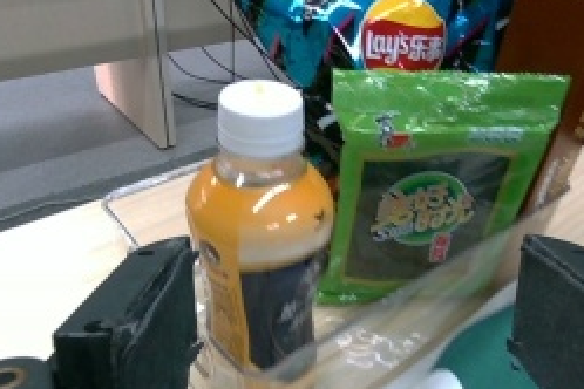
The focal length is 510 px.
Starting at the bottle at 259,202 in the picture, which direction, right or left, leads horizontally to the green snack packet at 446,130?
right
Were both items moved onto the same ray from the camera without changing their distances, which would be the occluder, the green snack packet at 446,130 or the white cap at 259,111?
the white cap
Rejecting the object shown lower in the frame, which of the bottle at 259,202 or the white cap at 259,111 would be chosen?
the white cap
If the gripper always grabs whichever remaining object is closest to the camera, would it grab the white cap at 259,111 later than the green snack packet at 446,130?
no
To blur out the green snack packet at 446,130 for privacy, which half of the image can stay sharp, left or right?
left
